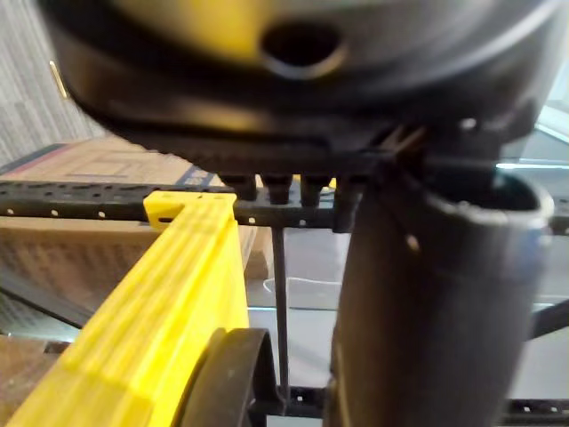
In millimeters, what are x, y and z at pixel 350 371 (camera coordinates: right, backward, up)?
(14, -70, -37)

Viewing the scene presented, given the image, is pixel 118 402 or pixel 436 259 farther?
pixel 118 402

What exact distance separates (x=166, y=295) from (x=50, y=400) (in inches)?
1.69

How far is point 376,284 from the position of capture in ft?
0.195

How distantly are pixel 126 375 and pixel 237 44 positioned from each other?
0.301 ft

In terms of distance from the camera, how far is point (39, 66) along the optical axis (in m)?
0.865

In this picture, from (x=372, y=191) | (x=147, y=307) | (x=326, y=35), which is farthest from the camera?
(x=147, y=307)

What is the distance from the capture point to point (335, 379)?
0.079 meters

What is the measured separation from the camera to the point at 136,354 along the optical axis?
8.5cm

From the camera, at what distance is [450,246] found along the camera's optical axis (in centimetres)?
4.6

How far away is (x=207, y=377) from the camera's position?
0.091m

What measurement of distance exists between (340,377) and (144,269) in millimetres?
93

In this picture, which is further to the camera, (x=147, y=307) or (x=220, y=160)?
(x=147, y=307)

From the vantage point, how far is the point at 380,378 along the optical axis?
0.060m

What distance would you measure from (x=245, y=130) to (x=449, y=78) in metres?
0.036

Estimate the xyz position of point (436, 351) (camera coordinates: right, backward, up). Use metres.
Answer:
(0.027, -0.051, -0.024)

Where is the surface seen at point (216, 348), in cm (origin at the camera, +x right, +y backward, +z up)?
(-3.1, -10.3, -4.7)

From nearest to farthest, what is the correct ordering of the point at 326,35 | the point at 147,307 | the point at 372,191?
the point at 326,35, the point at 372,191, the point at 147,307

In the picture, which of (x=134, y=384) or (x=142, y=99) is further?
(x=134, y=384)

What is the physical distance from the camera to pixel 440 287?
4.8cm

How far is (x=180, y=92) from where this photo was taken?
0.156 feet

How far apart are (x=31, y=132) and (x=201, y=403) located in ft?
3.939

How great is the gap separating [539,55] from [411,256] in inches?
1.59
